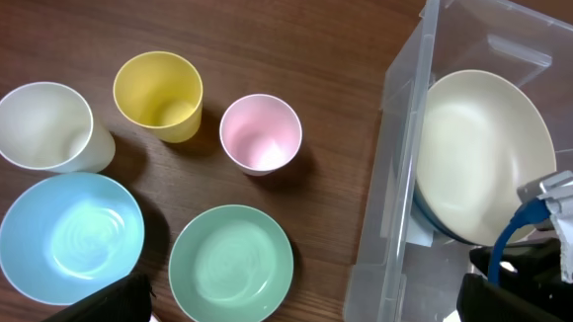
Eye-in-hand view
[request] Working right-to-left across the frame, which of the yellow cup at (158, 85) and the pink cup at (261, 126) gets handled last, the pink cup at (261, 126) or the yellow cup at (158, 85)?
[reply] the yellow cup
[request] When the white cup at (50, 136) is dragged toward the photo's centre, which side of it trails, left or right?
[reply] left
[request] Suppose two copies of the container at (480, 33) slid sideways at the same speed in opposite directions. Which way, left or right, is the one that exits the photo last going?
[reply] left
